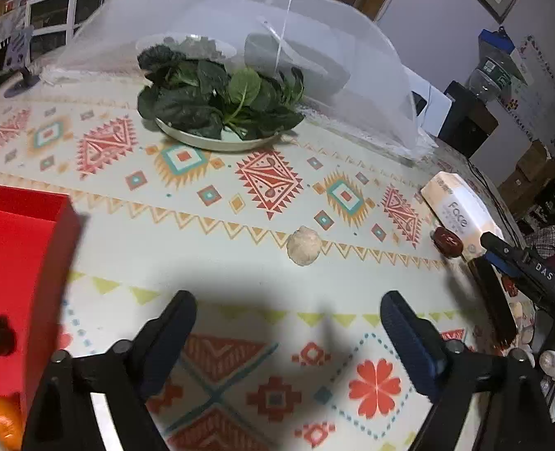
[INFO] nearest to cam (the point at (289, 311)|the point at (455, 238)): point at (289, 311)
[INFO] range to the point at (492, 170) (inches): 70.3
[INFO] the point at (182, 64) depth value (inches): 8.8
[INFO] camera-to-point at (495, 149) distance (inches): 62.2
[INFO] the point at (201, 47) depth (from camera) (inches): 14.8
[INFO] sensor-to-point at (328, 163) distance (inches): 12.4
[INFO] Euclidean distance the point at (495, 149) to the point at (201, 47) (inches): 97.2
